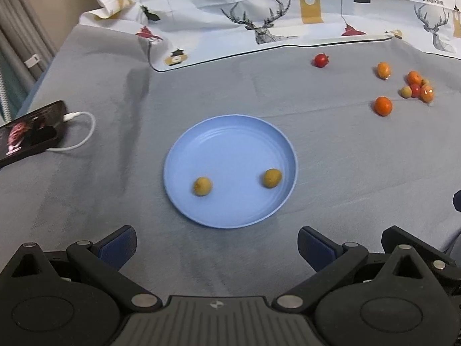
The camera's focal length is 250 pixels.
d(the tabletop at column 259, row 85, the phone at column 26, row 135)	43cm
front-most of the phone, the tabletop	the phone
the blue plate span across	20cm
